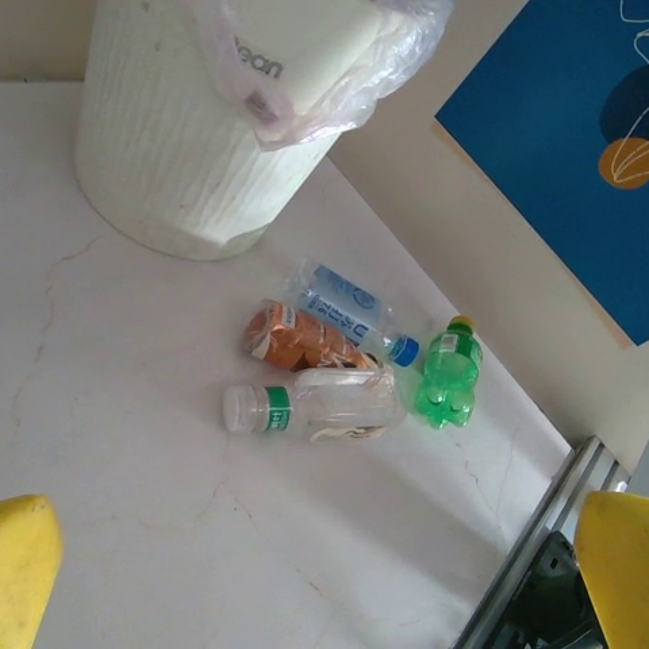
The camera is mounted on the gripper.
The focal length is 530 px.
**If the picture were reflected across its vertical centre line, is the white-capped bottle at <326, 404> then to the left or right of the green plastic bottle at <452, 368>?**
right

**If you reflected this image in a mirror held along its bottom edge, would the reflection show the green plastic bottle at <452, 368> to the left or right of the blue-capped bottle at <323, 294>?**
right

